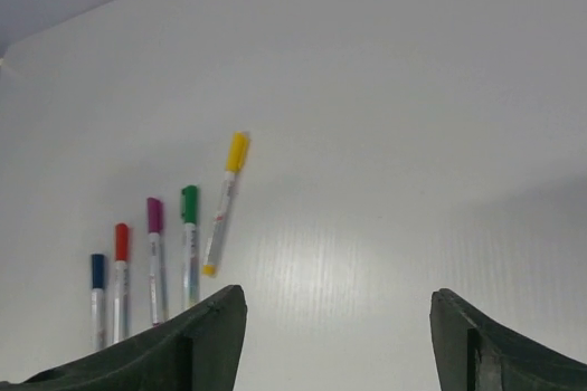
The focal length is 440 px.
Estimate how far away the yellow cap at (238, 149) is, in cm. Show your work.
Actual span: about 3.9 cm
Edge pixels: (232, 170), (243, 133)
Apparent span = sqrt((243 - 232)^2 + (170 - 133)^2) = 39 px
Distance from the camera = focal length * actual span / apparent span = 440 * 3.9 / 39 = 44.0 cm
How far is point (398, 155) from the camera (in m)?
0.360
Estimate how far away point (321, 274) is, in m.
0.355
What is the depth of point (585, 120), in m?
0.309
